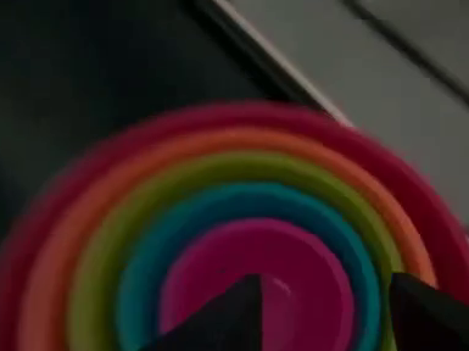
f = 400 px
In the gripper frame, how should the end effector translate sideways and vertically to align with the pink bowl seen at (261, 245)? The gripper should go 0.027 meters left and 0.048 meters down.
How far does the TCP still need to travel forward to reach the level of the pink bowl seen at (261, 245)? 0.135 meters more.
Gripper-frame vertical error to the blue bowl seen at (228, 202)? For the arm to point straight at the blue bowl seen at (228, 202), its up/down shift in gripper coordinates is 0.022 meters down.
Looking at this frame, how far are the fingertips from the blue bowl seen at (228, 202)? About 0.153 meters straight-line.
